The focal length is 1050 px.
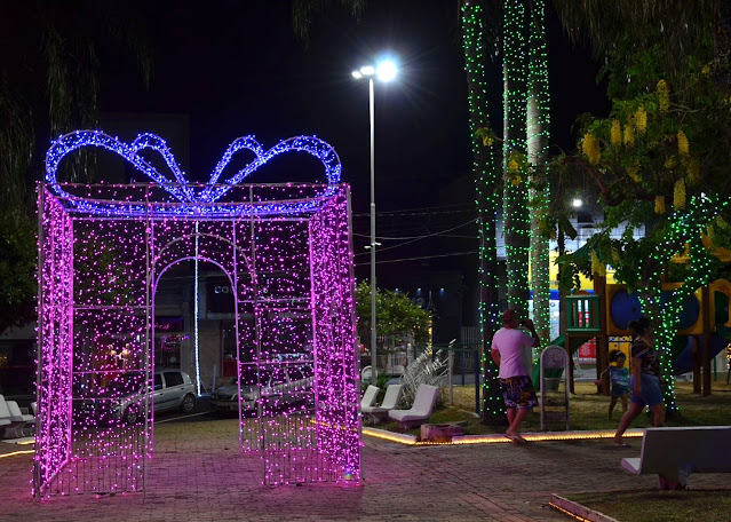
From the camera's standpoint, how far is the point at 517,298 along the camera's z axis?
18.1 metres

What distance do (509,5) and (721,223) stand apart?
7.76 metres

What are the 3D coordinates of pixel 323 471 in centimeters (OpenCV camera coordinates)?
(-50, 249, 1240)

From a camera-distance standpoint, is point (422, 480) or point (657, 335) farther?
point (657, 335)

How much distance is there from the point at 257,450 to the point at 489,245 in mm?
5259

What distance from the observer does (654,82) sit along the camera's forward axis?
16875 mm

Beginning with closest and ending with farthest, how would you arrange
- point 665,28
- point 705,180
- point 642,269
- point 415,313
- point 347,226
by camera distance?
1. point 665,28
2. point 347,226
3. point 705,180
4. point 642,269
5. point 415,313

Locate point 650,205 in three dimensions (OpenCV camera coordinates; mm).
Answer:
(4940, -962, 18156)

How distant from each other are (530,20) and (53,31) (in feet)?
30.1

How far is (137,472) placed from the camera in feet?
42.3

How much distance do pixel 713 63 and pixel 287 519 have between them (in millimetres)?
6383

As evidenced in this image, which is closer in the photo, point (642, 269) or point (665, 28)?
point (665, 28)

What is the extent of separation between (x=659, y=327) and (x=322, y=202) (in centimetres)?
779

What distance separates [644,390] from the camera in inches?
542

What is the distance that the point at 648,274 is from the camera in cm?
1822

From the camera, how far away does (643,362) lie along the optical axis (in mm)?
13492

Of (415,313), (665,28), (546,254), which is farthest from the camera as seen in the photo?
(415,313)

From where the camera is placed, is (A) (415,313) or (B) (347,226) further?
(A) (415,313)

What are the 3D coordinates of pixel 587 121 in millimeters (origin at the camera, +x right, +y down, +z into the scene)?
(3465, -2170, 16344)

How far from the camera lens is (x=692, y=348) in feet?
89.3

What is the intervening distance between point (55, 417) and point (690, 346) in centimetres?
1942

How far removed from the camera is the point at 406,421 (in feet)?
57.5

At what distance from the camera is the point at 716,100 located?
13.1 metres
